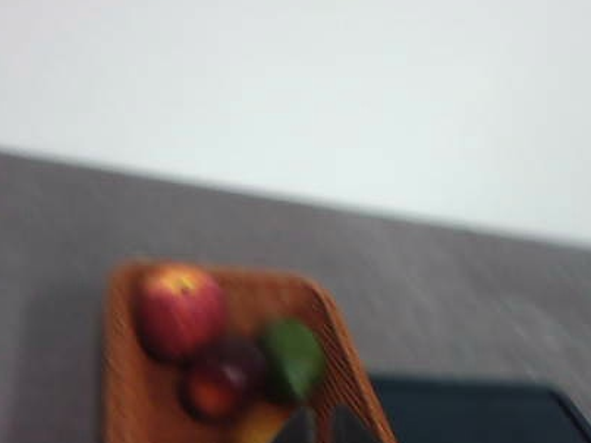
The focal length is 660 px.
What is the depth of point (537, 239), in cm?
104.7
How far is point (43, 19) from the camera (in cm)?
70.7
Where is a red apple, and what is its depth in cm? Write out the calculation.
Location: (181, 301)
Endpoints: (181, 264), (181, 360)
Span in the image = 360 - 264 = 96 px
True span ≈ 7.9 cm
Depth = focal length * true span / span in the image = 660 * 7.9 / 96 = 54.3 cm
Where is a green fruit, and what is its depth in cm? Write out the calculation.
Location: (291, 346)
Endpoints: (270, 363), (322, 356)
Span in the image = sqrt((322 - 270)^2 + (363 - 356)^2) = 52 px
True span ≈ 4.3 cm
Depth = focal length * true span / span in the image = 660 * 4.3 / 52 = 54.6 cm
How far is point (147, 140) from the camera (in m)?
0.809
